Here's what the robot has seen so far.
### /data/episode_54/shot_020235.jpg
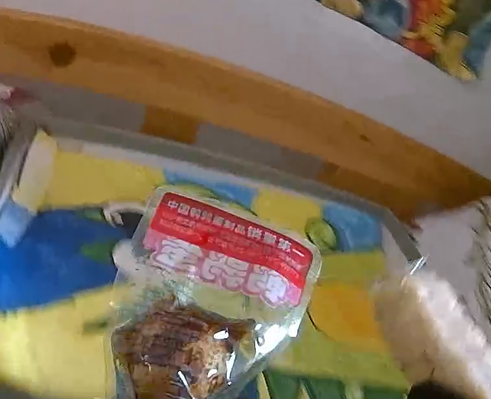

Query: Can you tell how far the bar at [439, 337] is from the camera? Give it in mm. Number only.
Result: 170
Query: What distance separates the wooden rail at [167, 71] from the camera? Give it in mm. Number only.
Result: 395
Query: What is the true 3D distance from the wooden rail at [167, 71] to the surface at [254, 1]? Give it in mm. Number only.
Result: 130
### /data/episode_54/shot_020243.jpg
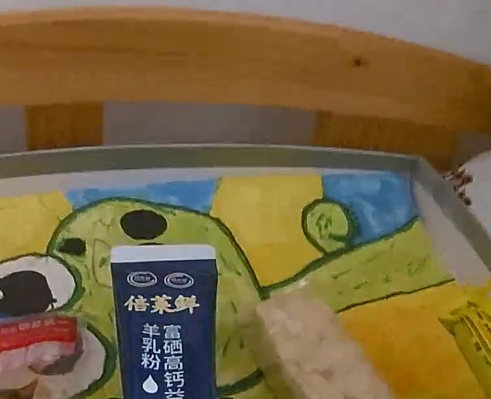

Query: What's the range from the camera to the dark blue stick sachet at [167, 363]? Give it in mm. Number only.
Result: 109
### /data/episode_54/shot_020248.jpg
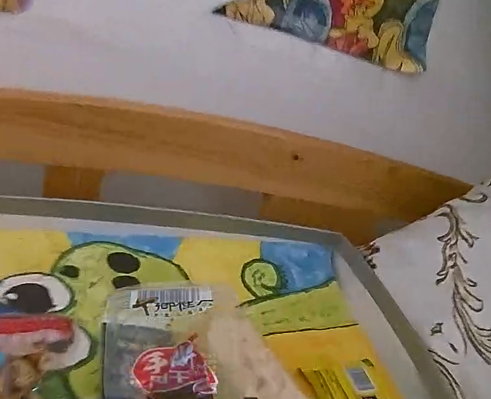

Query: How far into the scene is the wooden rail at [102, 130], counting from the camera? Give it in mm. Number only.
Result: 354
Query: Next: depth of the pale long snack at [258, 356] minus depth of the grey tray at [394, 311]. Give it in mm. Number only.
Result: -81
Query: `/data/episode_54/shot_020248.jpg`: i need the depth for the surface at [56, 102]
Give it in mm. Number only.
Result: 336
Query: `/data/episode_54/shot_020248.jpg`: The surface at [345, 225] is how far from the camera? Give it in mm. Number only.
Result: 449
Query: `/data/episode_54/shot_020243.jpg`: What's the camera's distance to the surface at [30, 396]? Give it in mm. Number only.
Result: 159
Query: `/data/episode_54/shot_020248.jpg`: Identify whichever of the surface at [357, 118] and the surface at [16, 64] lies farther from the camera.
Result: surface at [357, 118]
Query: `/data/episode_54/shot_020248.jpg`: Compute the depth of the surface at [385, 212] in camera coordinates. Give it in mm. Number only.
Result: 458
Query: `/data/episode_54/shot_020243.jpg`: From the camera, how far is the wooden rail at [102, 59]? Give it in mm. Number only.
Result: 256
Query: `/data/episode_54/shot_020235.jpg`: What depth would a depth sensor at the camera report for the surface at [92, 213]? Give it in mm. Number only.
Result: 346
